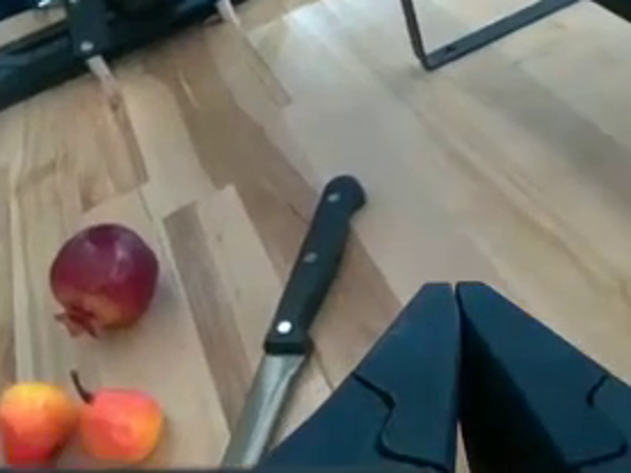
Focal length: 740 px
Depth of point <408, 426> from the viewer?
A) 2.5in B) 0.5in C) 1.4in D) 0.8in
A
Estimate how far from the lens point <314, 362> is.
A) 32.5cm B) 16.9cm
A
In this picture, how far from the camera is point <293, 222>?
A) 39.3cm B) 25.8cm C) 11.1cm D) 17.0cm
A
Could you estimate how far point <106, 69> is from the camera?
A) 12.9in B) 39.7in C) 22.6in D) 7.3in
C
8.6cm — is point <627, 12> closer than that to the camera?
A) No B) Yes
A
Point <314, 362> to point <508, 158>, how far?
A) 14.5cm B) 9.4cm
A
